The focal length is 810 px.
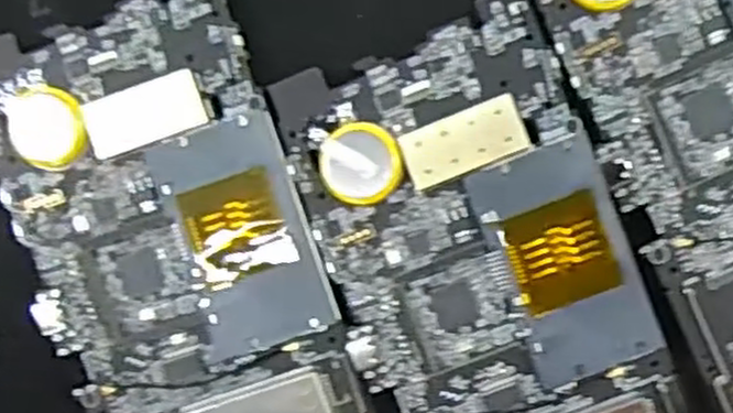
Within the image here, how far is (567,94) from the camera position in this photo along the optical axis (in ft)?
0.653

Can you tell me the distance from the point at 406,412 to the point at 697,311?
78 millimetres

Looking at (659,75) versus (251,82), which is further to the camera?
(251,82)

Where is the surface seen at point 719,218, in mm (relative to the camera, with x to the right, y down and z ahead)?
(87, 3, 191)

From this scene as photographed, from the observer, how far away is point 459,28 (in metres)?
0.205

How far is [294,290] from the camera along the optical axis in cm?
21.1

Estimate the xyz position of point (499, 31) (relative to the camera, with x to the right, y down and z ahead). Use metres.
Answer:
(0.033, -0.043, 0.202)

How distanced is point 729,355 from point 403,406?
0.084 m

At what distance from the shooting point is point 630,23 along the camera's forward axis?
194mm

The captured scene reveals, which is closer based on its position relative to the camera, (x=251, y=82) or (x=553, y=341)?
(x=553, y=341)

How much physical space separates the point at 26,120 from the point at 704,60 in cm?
17.0

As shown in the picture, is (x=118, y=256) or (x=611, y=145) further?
(x=118, y=256)

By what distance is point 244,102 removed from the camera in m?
0.215

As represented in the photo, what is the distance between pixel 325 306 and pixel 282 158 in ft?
0.128

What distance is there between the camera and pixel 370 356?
8.19 inches

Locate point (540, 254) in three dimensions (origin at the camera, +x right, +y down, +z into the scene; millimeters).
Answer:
(43, 12, 197)

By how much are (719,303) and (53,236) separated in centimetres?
17.1

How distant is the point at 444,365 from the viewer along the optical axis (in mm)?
204

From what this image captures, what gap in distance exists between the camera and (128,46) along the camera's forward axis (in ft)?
0.722

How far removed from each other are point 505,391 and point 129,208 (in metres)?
0.107

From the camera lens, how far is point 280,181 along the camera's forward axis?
0.692 ft
